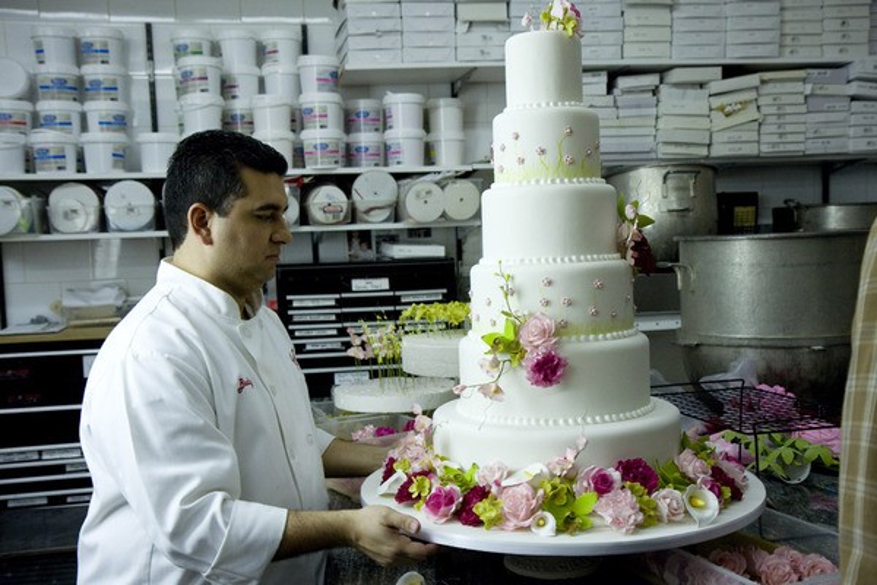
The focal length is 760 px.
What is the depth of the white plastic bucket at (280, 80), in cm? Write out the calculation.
Endpoints: (263, 82), (299, 82)
Real span ≈ 18.4 cm
Span in the image = 299 - 263 = 36 px
Depth = focal length × real span / span in the image = 760 × 18.4 / 36 = 388.4 cm
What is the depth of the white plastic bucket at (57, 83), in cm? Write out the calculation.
Endpoints: (34, 83), (80, 83)
Real span ≈ 23.3 cm
Span in the image = 80 - 34 = 46 px
Depth = focal length × real span / span in the image = 760 × 23.3 / 46 = 385.0 cm
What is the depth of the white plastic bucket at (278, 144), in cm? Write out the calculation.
Endpoints: (254, 132), (293, 168)
Real span ≈ 26.0 cm
Span in the image = √((293 - 254)² + (168 - 132)²) = 53 px
Depth = focal length × real span / span in the image = 760 × 26.0 / 53 = 372.8 cm
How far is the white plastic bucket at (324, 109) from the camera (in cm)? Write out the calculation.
Endpoints: (300, 111), (343, 111)
Real span ≈ 21.7 cm
Span in the image = 343 - 300 = 43 px
Depth = focal length × real span / span in the image = 760 × 21.7 / 43 = 383.5 cm
